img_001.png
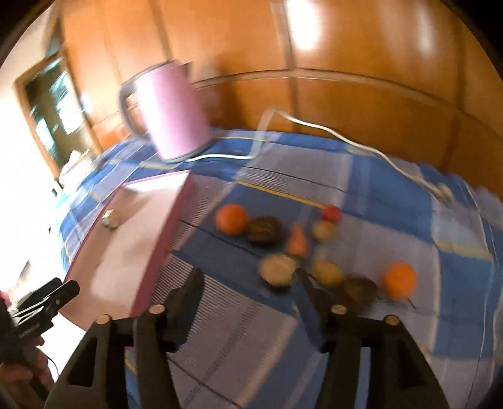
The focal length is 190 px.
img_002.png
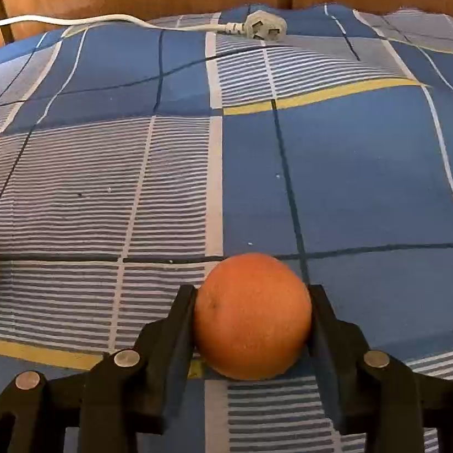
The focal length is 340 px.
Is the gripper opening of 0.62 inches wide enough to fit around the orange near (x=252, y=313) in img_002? No
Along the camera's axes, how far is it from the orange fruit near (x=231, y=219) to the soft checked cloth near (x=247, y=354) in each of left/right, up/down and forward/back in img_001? Right by 0.7 inches, down by 4.9 inches, back by 3.4 inches
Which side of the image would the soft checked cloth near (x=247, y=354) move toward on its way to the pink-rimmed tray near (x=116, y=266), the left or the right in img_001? Left
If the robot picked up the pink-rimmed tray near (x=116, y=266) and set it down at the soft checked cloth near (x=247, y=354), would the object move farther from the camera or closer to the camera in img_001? Closer
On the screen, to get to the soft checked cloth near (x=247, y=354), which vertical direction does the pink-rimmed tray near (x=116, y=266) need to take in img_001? Down
